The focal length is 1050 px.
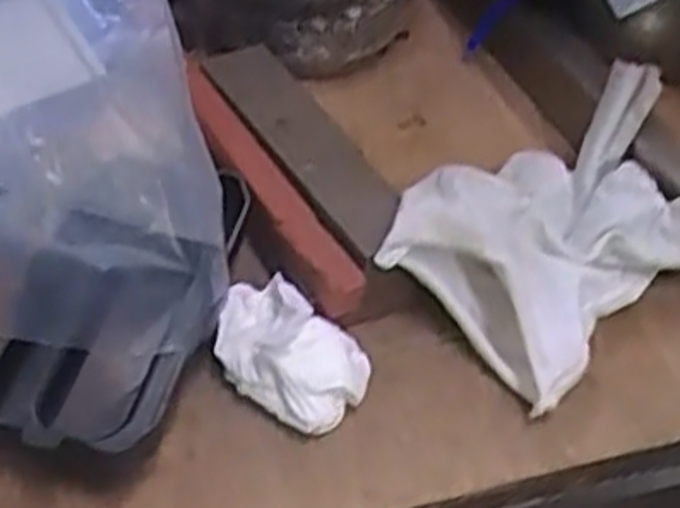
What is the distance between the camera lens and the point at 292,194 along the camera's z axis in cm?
31.7

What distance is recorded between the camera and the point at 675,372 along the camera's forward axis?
12.10 inches

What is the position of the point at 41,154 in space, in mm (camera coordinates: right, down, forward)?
(-86, -28, 300)

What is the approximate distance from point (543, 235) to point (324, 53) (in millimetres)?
115

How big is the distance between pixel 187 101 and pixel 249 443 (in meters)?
0.10

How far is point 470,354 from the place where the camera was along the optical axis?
0.31m

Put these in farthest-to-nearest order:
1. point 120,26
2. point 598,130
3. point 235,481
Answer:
point 598,130, point 120,26, point 235,481

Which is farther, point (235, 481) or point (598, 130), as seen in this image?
point (598, 130)

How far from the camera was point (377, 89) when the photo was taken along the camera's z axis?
40.2 centimetres

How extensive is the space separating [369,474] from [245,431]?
3.6 cm

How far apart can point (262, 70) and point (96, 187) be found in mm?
72

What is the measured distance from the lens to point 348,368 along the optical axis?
0.29m

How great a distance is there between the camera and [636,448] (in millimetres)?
293

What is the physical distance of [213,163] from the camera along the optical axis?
314 mm

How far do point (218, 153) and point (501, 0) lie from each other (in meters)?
0.15

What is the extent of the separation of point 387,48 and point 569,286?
0.15m

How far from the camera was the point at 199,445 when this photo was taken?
0.28m

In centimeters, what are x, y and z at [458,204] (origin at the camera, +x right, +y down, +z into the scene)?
(3.5, -1.5, 31.1)

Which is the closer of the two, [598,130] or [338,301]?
[338,301]

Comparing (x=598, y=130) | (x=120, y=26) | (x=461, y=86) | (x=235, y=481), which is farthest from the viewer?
(x=461, y=86)

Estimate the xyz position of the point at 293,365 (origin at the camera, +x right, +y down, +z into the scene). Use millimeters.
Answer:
(-12, 30, 277)

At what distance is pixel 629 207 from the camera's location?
329 mm

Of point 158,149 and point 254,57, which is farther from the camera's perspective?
point 254,57
